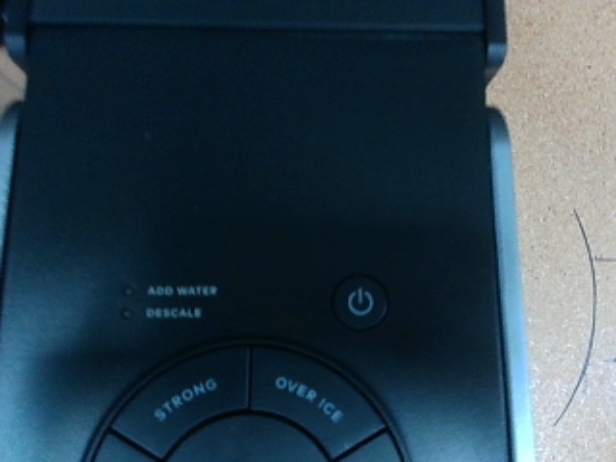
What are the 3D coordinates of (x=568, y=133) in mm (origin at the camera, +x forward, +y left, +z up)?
(461, -195, 75)

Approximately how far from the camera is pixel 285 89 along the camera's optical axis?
0.456 ft

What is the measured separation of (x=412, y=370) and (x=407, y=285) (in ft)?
0.059

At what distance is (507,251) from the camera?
0.133 metres

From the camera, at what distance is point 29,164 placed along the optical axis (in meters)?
0.134

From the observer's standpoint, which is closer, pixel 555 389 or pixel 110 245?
pixel 110 245

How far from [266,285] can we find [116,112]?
53mm

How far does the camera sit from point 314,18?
0.469 feet

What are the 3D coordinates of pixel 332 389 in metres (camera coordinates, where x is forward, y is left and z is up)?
(0.124, -0.003, -0.033)

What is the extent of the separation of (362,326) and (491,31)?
78mm

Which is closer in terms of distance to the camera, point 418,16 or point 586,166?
point 418,16

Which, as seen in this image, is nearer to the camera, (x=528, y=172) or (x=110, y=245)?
(x=110, y=245)

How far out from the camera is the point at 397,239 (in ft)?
0.433

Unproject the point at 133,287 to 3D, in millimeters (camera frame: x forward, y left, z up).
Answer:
(128, 40, -12)

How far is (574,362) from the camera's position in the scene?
430mm

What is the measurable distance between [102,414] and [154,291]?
27 mm

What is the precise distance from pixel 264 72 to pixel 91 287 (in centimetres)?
6.3

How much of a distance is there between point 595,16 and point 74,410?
49.7 centimetres

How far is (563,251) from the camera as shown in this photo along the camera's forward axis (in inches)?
17.48

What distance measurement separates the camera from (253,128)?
137 millimetres

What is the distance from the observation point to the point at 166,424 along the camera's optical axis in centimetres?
12.2
